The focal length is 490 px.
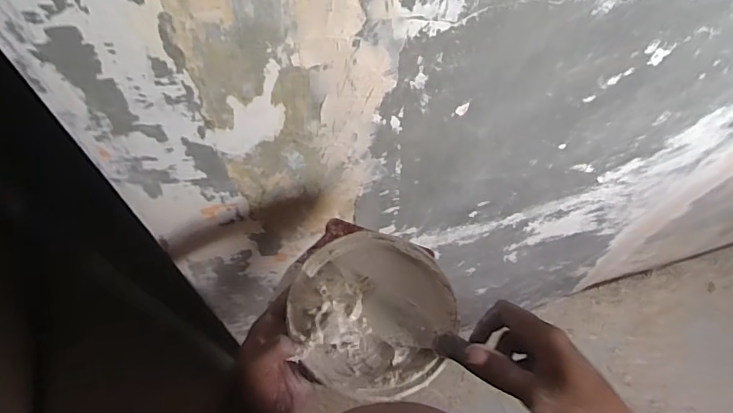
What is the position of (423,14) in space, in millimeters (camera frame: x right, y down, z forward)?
(52, -176, 448)

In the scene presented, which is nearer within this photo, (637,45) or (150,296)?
(637,45)

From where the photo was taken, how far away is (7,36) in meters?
0.334

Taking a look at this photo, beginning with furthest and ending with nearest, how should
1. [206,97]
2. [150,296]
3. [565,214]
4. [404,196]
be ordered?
[150,296] > [565,214] > [404,196] > [206,97]

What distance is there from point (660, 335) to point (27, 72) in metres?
2.043

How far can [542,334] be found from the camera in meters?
0.451

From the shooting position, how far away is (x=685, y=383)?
5.735 feet

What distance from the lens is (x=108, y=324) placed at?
194.0cm

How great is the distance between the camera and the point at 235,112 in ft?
1.562

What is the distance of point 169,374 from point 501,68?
200.1 cm

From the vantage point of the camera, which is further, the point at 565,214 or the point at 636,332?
the point at 636,332

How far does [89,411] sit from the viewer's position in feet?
6.245

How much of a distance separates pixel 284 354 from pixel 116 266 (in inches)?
68.03

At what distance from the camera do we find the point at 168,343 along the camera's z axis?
206.9cm

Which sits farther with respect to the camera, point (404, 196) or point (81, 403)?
point (81, 403)

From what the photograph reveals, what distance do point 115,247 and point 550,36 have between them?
6.088ft

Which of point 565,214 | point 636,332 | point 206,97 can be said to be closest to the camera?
point 206,97

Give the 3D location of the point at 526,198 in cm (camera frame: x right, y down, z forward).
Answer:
(29.4, -1.5, 91.8)

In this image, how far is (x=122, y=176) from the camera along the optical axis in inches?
19.48

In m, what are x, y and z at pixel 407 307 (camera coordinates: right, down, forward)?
(0.043, 0.108, 0.528)

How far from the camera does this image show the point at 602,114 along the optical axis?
728mm

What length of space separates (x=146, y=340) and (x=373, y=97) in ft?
6.182

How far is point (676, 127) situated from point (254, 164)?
2.388 feet
